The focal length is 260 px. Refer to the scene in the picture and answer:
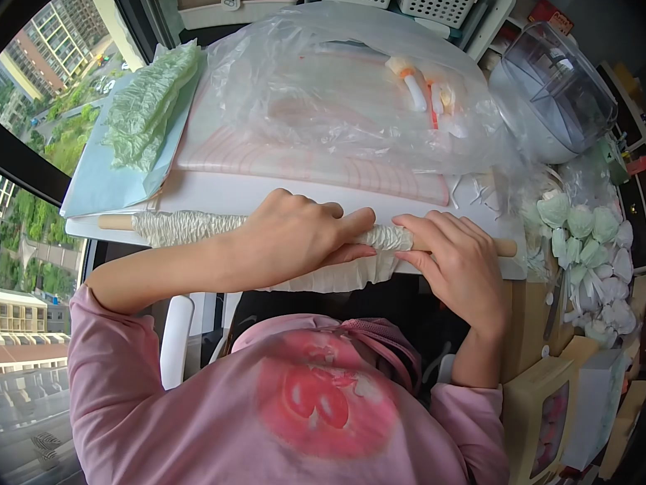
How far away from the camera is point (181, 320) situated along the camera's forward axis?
39.4 cm

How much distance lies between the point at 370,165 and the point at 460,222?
0.15 metres

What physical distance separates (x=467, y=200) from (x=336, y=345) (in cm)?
29.2

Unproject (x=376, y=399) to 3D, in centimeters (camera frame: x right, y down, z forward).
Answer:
(5.7, 16.6, 23.1)

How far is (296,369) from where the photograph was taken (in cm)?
25.6

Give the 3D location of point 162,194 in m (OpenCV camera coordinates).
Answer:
(-0.220, -0.066, 0.297)

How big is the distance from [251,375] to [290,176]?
0.765ft

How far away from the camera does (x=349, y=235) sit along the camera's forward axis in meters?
0.20

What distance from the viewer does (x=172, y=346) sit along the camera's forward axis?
1.235 feet

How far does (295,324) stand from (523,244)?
0.43 m

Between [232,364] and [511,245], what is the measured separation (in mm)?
336

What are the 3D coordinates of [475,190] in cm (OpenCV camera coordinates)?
(23.8, -8.2, 34.1)

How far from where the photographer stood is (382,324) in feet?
1.58

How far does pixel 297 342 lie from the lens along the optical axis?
346 mm

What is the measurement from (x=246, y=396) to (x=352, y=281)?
0.17 meters

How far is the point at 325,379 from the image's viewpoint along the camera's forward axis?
0.25 meters

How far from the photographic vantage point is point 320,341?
0.36 meters

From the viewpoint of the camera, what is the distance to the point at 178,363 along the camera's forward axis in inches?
14.49
